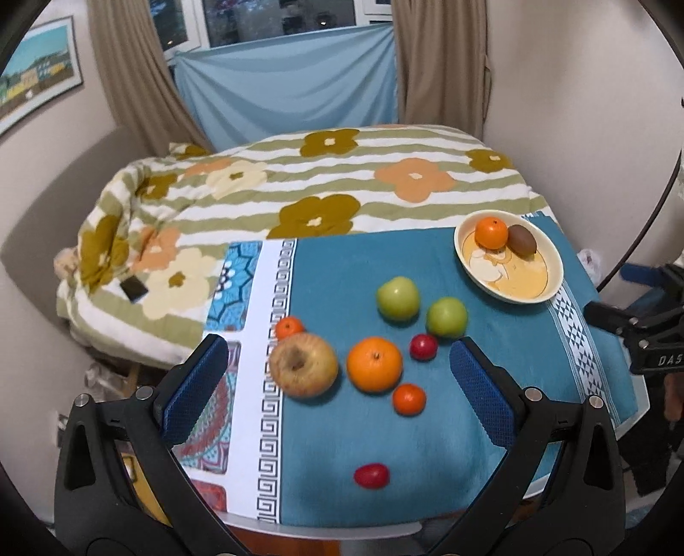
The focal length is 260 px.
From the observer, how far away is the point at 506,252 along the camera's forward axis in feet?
1.258

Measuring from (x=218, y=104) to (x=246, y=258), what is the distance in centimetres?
138.5

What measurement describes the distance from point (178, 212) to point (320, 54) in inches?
44.74

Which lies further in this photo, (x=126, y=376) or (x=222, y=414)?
(x=126, y=376)

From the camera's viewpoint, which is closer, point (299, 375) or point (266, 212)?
point (299, 375)

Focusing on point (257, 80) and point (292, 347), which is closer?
point (292, 347)

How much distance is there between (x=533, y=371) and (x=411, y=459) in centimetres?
19.3

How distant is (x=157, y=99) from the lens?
1056 millimetres

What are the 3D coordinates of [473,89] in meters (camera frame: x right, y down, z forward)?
(0.772, -1.003, 1.139)

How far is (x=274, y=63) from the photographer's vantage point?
1.143 meters

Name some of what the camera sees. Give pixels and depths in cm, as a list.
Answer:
- russet apple [304, 364]: 24.8 cm

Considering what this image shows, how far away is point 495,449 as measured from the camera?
0.201 meters

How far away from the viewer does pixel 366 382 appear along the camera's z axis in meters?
0.251

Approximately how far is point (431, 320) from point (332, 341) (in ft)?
0.413

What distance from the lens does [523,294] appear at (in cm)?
32.5

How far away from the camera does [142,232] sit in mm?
785

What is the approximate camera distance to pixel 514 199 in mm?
746

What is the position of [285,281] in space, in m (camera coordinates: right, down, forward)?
(-0.083, 0.028, 0.397)
